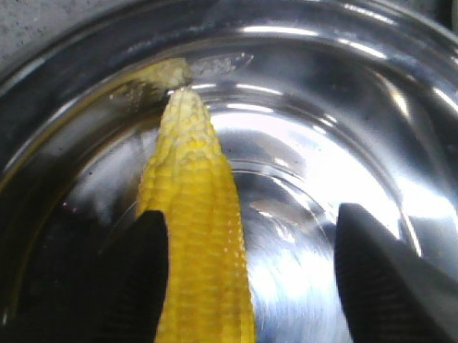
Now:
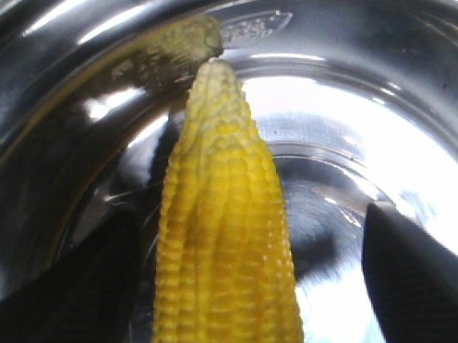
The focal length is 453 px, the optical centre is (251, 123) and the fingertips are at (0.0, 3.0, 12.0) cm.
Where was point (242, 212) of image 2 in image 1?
[208, 212]
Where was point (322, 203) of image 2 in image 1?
[266, 211]
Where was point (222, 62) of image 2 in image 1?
[191, 89]
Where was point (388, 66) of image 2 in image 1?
[322, 99]
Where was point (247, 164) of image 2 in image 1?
[212, 173]
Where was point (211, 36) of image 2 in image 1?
[186, 69]
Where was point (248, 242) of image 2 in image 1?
[213, 236]
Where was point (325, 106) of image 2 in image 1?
[272, 130]
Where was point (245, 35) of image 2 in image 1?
[214, 70]
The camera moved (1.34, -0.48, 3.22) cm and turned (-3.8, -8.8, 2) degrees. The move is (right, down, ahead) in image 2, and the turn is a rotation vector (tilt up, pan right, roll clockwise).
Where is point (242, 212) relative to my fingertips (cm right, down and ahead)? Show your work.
Match in image 1: (208, 212)
Lens distortion: small
With the camera's turn undone = (208, 212) rotated by (3.8, 8.8, -2) degrees = (280, 181)
Parallax in x = 280 − 242 = 38 px
Pixels from centre = 280 − 251 = 29 px
Depth = (focal length × move right − pixels from centre × move ahead) / parallax = (453 × 1.34 − 29 × 3.22) / 38 = (607.02 − 93.38) / 38 = 513.64 / 38 = 13.5 cm
Right of the camera = (x − centre x) × depth / focal length = (242 − 251) × 13.5 / 453 = -0.3 cm
Down from the camera = (y − centre y) × depth / focal length = (212 − 123) × 13.5 / 453 = 2.7 cm
From the fingertips = (right, down, depth) − fingertips = (-0.3, 2.7, 13.5) − (0.0, 3.0, 12.0) = (-0.3, -0.3, 1.5) cm
Between the fingers? maybe
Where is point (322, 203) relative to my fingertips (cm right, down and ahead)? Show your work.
Match in image 1: (266, 211)
Lens distortion: small
With the camera's turn undone = (266, 211) rotated by (3.8, 8.8, -2) degrees = (339, 180)
Parallax in y = 180 − 203 = -23 px
Pixels from centre = 180 − 123 = 57 px
Depth = (focal length × move down − pixels from centre × move ahead) / parallax = (453 × (-0.48) − 57 × 3.22) / (-23) = (-217.44 − 183.54) / (-23) = -400.98 / (-23) = 17.4 cm
Right of the camera = (x − centre x) × depth / focal length = (322 − 251) × 17.4 / 453 = 2.7 cm
Down from the camera = (y − centre y) × depth / focal length = (203 − 123) × 17.4 / 453 = 3.1 cm
From the fingertips = (right, down, depth) − fingertips = (2.7, 3.1, 17.4) − (0.0, 3.0, 12.0) = (2.7, 0.1, 5.4) cm
Between the fingers? no
